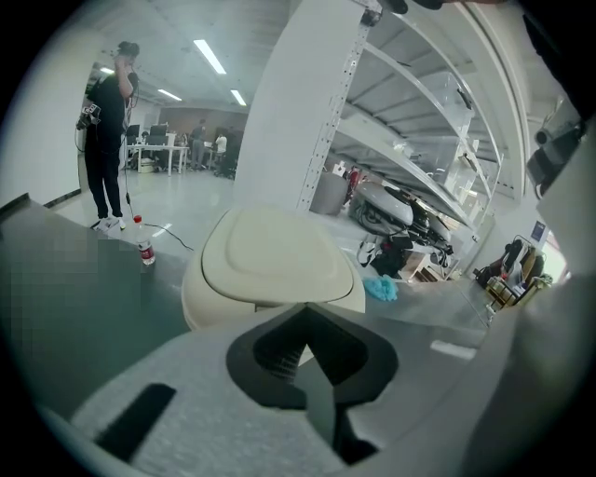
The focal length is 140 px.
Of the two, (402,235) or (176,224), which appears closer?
(402,235)

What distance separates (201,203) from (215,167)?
2638 millimetres

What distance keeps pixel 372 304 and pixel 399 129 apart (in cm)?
140.3

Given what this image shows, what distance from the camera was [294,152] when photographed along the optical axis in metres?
0.390

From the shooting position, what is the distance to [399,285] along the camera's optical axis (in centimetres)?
92.4

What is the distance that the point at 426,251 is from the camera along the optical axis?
86.9 centimetres

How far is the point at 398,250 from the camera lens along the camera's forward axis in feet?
2.219

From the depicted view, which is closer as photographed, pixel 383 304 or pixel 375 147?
pixel 375 147

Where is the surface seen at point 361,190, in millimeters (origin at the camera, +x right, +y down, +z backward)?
(386, -294, -836)

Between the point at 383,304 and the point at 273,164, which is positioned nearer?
the point at 273,164

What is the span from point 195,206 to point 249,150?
80.31 inches

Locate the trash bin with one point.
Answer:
(269, 265)

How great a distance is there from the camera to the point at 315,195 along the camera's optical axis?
0.711 meters

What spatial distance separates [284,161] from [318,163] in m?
0.159

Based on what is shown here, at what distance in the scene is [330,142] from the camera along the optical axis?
1.519ft

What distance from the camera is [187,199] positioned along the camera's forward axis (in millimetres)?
1900

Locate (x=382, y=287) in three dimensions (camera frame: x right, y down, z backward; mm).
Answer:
(516, 327, -799)

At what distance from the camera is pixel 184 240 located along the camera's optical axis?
1.141 m
